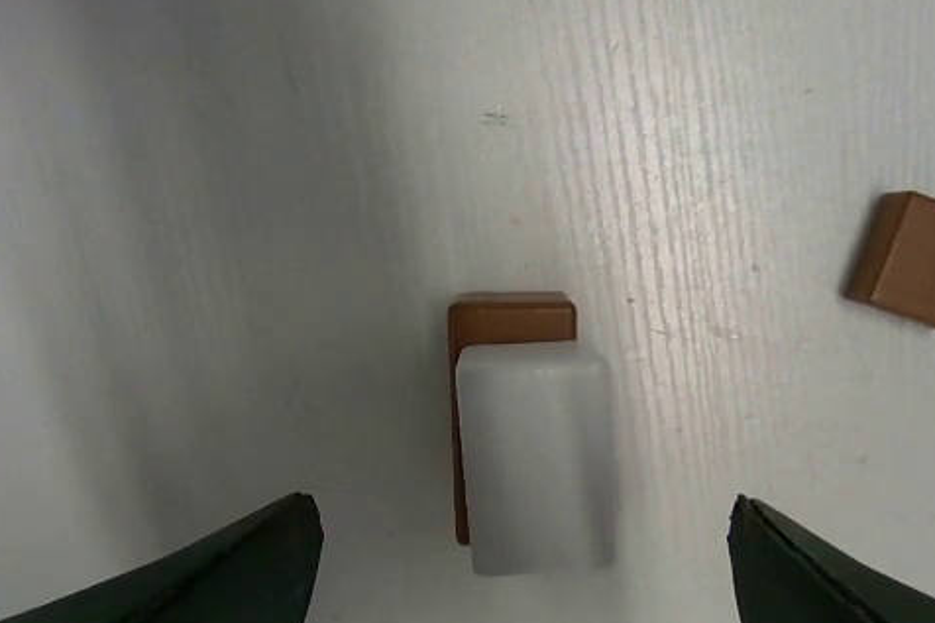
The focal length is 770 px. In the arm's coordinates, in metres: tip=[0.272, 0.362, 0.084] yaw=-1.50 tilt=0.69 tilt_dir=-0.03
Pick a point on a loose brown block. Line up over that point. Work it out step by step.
Loose brown block: pixel (926, 260)
Where the gripper would land: (522, 503)
Error right in the image ≈ 0.105 m
Error up in the image ≈ 0.050 m
Image right, in the arm's axes = (cos(yaw), sin(yaw)) = (cos(-1.50), sin(-1.50)) = (0.071, -0.997)
Image up, in the arm's axes = (-sin(yaw), cos(yaw)) = (0.997, 0.071)
Move = error right × image right + error up × image up = 0.105 × (0.071, -0.997) + 0.050 × (0.997, 0.071) = (0.057, -0.101) m
New position = tip + move = (0.272, 0.362) + (0.057, -0.101) = (0.329, 0.261) m
Length of the move = √(0.057² + (-0.101)²) = 0.116 m
Already lined up (within 0.02 m)? 0.116 ≥ 0.02, so no
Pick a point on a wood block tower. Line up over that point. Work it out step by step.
Wood block tower: pixel (527, 445)
Where the gripper would land: (522, 503)
Error right in the image ≈ 0.001 m
Error up in the image ≈ 0.012 m
Image right, in the arm's axes = (cos(yaw), sin(yaw)) = (cos(-1.50), sin(-1.50)) = (0.071, -0.997)
Image up, in the arm's axes = (-sin(yaw), cos(yaw)) = (0.997, 0.071)
Move = error right × image right + error up × image up = 0.001 × (0.071, -0.997) + 0.012 × (0.997, 0.071) = (0.012, 0.000) m
New position = tip + move = (0.272, 0.362) + (0.012, 0.000) = (0.284, 0.362) m
Length of the move = √(0.012² + 0.000²) = 0.012 m
Already lined up (within 0.02 m)? 0.012 < 0.02, so yes
